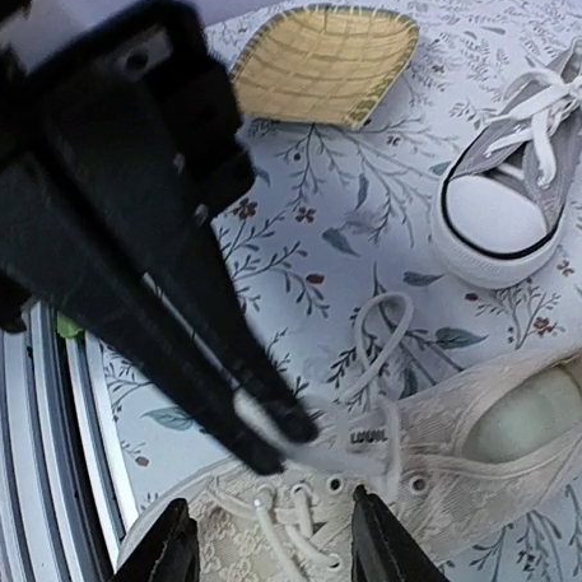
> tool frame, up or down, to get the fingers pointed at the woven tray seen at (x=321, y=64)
You'd move up.
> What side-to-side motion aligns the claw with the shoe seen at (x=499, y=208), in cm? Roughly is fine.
My estimate is 13 cm to the right.
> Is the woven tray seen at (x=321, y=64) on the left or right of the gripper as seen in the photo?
The answer is right.
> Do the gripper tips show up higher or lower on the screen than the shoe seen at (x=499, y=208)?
In the shot, the gripper tips appear lower than the shoe seen at (x=499, y=208).
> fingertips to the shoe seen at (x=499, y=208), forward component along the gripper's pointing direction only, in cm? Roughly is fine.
Roughly 16 cm ahead of the tips.
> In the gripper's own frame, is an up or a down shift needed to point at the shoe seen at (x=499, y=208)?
Go up.
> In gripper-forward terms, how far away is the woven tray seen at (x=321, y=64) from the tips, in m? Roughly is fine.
Still 0.39 m.
